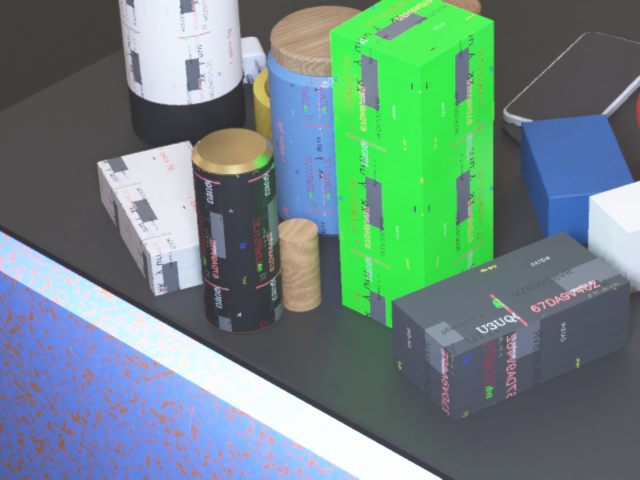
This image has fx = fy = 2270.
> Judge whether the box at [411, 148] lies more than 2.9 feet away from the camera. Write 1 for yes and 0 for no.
1
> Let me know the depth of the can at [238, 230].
Close to 4.8 feet.
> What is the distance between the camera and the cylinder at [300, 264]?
5.0 feet, roughly.
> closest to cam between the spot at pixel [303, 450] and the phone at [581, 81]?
The spot at pixel [303, 450].
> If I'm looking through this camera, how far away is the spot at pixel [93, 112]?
The camera is 5.8 feet from the spot at pixel [93, 112].
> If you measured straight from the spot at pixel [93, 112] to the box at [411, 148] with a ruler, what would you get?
Estimated: 1.4 feet.
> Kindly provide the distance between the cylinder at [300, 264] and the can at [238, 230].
They're about 0.2 feet apart.
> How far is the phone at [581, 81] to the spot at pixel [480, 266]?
About 1.1 feet.
